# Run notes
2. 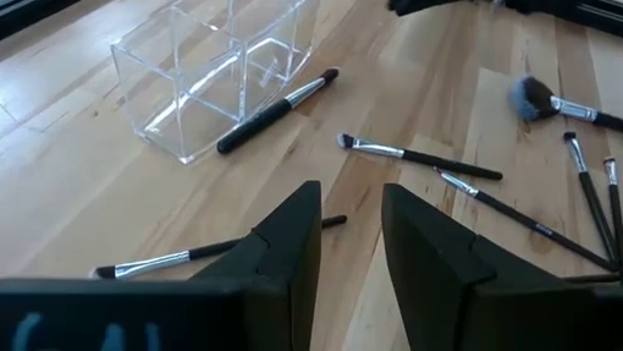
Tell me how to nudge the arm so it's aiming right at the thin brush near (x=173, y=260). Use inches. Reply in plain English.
4in to the left and 4in down to line up with the thin brush near (x=173, y=260).

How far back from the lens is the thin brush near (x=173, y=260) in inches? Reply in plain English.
Maybe 9in.

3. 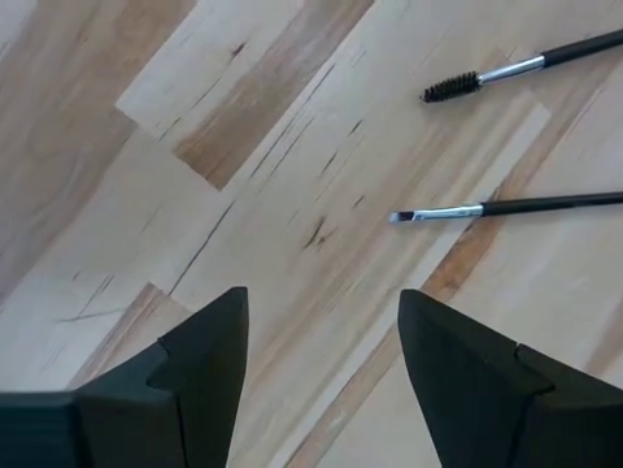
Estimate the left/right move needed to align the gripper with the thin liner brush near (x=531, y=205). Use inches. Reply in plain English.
Roughly 4in to the right for the thin liner brush near (x=531, y=205).

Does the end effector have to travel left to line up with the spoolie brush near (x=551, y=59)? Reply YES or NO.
NO.

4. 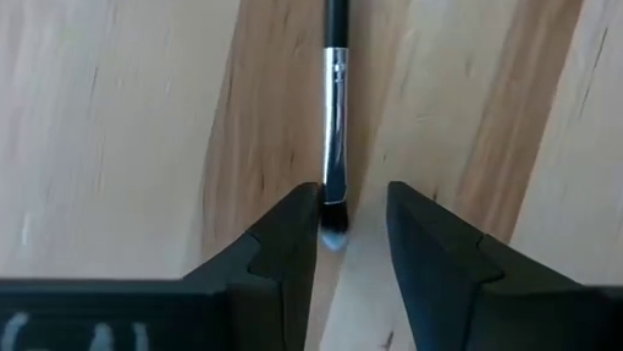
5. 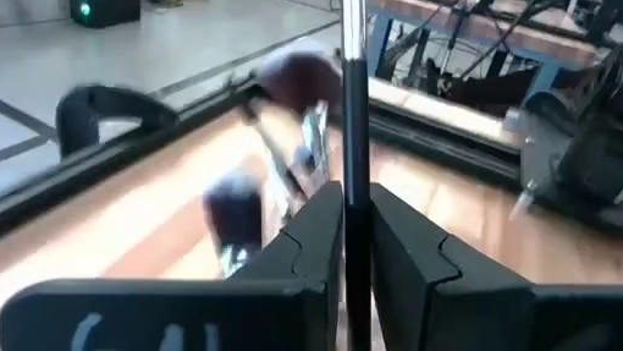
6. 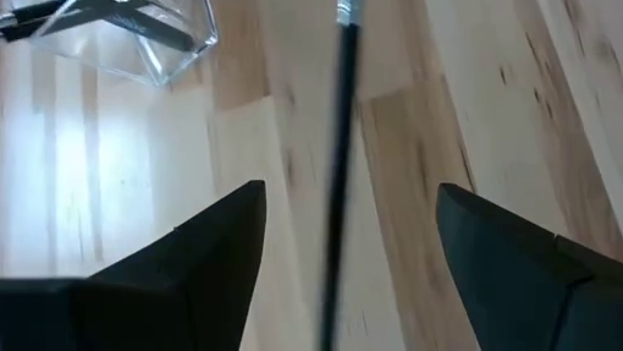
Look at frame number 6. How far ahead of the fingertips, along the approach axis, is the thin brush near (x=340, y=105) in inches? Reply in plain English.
Around 4in to go.

